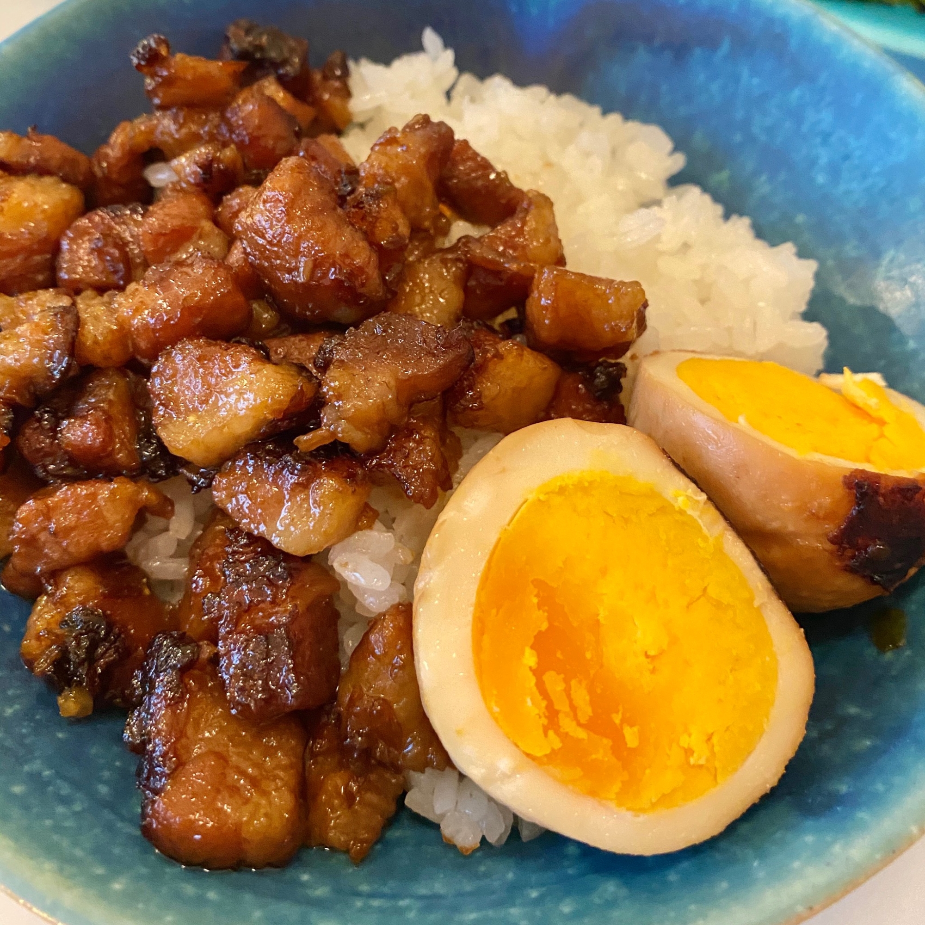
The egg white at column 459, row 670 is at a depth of 5.2 inches.
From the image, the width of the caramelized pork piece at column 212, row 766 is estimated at 0.8 inches.
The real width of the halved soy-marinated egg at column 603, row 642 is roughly 1.6 inches.
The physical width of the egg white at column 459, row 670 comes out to 1.6 inches.
